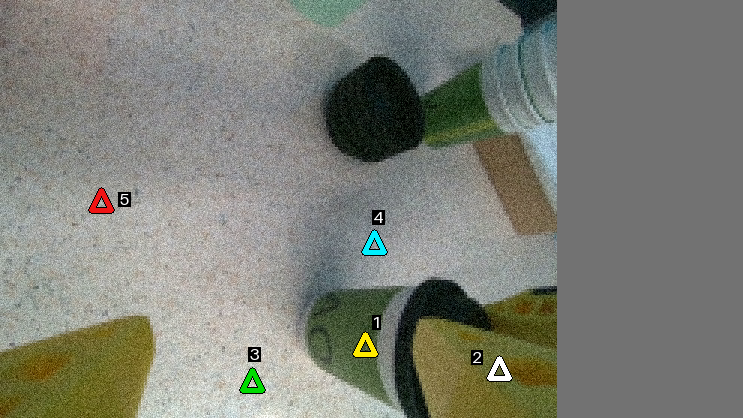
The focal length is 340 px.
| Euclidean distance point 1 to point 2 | 15.3 centimetres |
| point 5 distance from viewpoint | 21.4 centimetres |
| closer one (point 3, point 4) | point 3 |
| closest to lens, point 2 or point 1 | point 2 |
